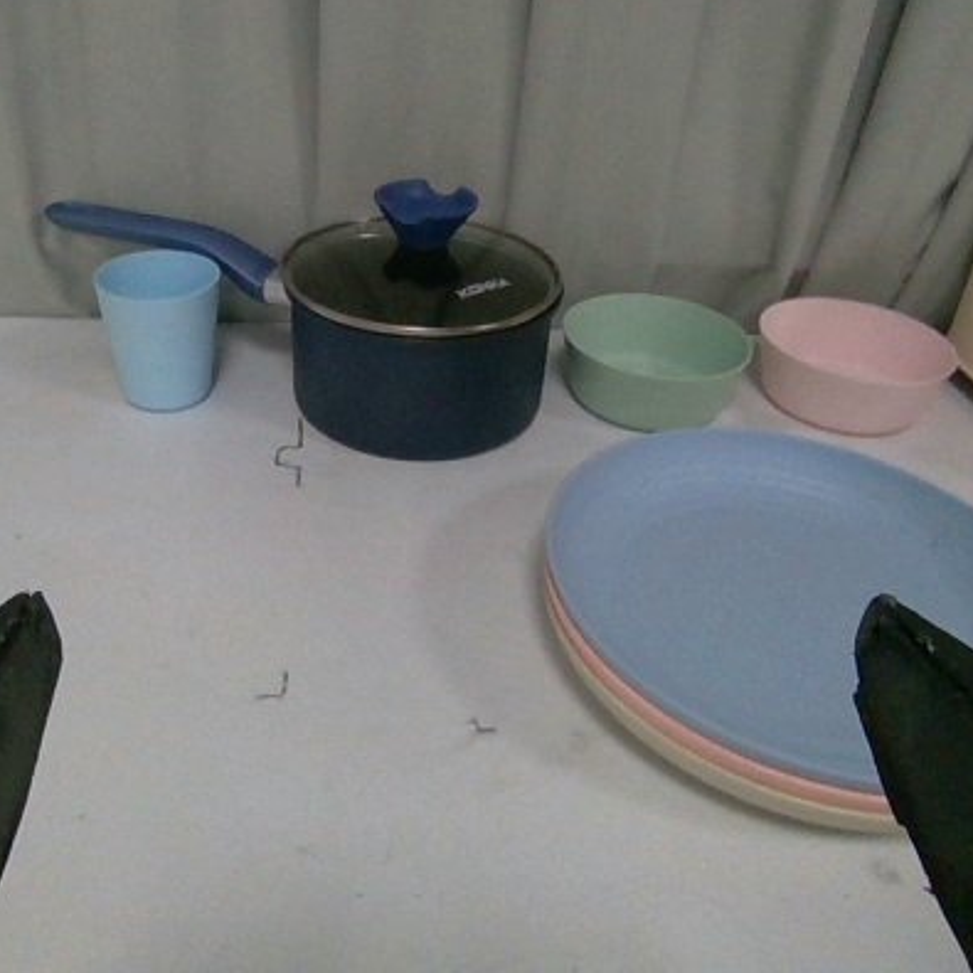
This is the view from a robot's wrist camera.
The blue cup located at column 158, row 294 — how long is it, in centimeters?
10.4
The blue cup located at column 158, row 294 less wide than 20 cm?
yes
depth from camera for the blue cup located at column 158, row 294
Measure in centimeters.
63.4
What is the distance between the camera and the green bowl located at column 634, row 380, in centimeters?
59.3
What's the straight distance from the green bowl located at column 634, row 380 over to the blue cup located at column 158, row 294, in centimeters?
30.2
